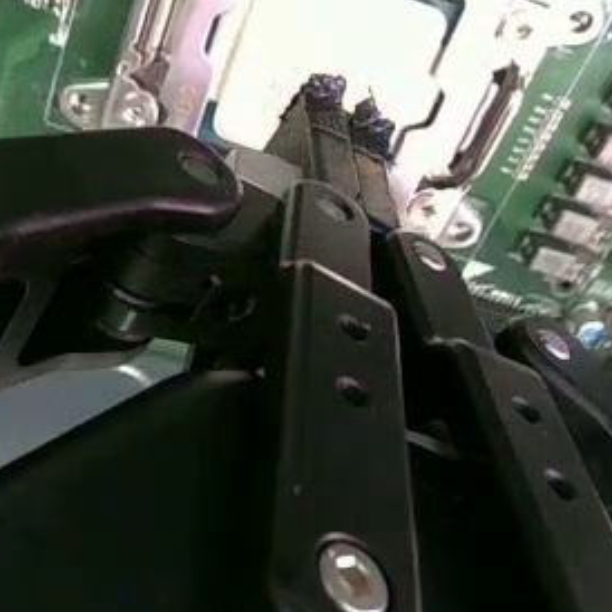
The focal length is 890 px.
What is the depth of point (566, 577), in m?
0.07
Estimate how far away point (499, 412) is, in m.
0.09
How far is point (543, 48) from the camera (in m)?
0.19
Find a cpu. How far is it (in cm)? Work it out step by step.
Position in the image: (333, 30)
Edge pixels: (234, 40), (431, 99)
Size in the image = √((431 - 234)² + (99 - 40)²) = 206 px
Real size ≈ 4.3 cm
Depth = focal length × real size / size in the image = 890 × 4.3 / 206 = 18.6 cm
